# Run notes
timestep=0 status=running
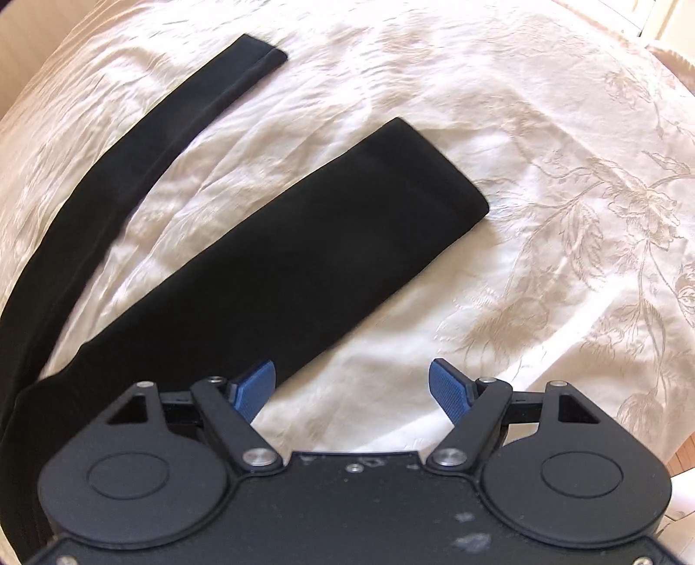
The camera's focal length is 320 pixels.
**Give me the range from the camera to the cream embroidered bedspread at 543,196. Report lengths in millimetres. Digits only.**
190

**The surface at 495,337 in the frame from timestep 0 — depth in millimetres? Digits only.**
172

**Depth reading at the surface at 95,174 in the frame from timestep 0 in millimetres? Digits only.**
262

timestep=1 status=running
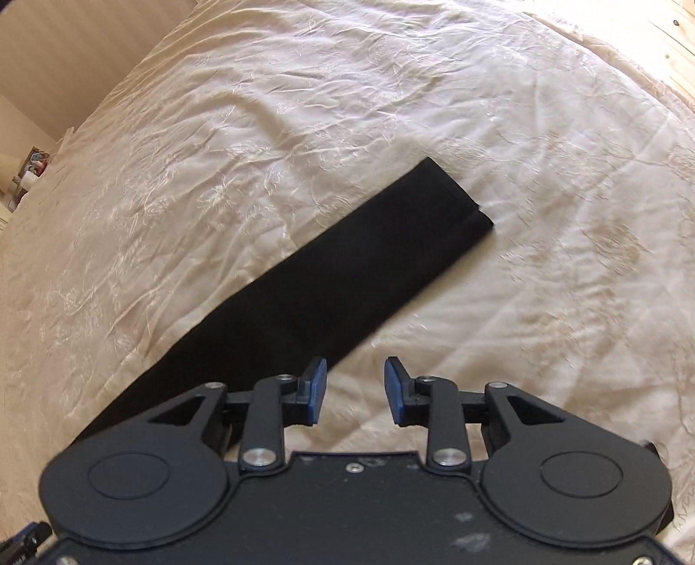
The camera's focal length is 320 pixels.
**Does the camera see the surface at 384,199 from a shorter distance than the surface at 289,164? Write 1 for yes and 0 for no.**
1

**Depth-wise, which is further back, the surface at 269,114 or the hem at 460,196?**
surface at 269,114

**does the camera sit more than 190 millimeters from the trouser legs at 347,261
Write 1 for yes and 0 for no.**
1

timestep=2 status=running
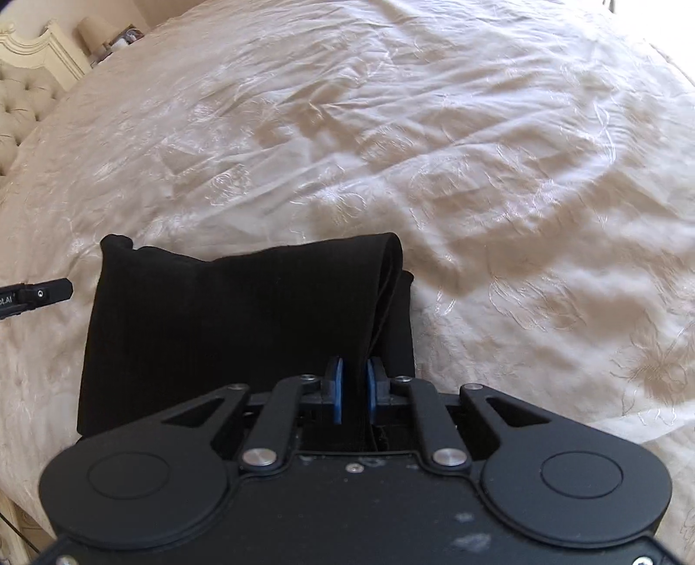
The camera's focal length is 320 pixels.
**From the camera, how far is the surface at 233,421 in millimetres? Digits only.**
72

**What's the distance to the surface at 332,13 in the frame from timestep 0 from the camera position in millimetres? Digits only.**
289

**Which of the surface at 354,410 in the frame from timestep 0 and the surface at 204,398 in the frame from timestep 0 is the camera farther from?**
surface at 354,410 in the frame from timestep 0

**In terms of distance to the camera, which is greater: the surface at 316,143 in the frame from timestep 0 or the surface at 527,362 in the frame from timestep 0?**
surface at 316,143 in the frame from timestep 0

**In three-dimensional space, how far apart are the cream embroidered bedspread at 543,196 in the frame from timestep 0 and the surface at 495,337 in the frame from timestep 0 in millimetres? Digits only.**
105

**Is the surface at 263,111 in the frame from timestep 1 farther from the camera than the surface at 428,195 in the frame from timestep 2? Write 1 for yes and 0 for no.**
1

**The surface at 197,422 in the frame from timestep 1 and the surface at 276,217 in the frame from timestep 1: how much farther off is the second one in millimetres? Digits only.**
261

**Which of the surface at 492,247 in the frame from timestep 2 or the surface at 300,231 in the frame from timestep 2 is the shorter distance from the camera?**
surface at 492,247 in the frame from timestep 2

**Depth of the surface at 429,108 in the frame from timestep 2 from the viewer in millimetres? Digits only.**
275

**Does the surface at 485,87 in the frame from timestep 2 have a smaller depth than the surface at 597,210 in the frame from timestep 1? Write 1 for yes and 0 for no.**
0

